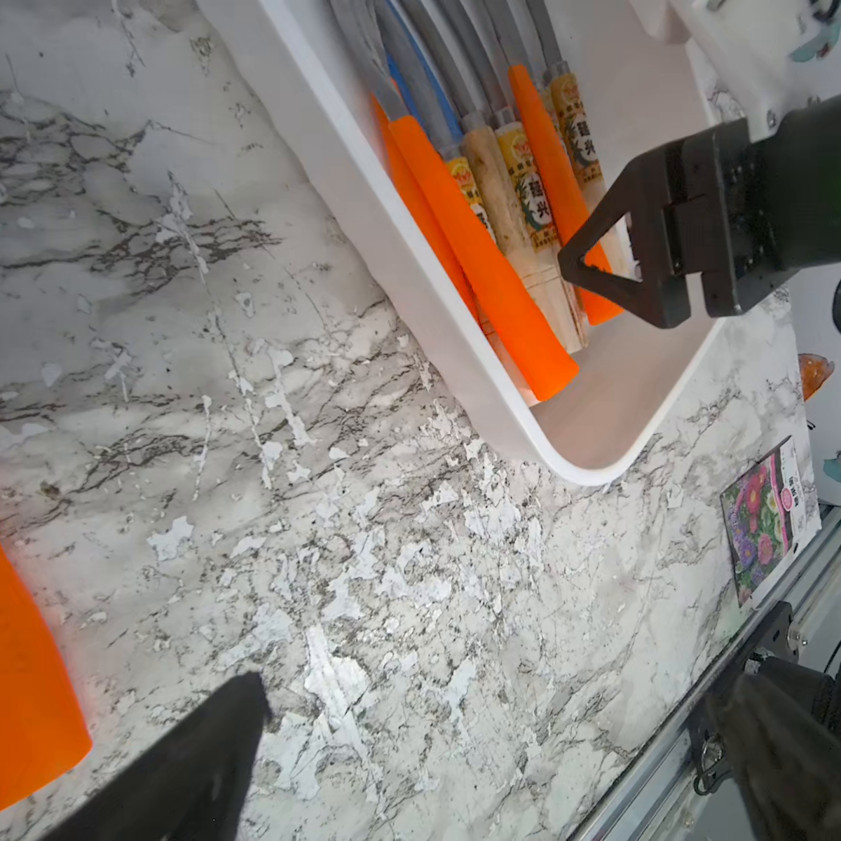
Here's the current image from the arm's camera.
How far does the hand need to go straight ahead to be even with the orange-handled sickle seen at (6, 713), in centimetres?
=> 3.2 cm
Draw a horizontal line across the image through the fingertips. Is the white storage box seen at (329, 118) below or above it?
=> above
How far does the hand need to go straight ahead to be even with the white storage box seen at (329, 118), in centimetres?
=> 12.1 cm
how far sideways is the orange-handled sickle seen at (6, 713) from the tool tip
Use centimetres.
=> left: 15.1 cm
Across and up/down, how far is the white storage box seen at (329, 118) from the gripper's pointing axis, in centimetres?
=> left: 5.2 cm; up: 10.4 cm
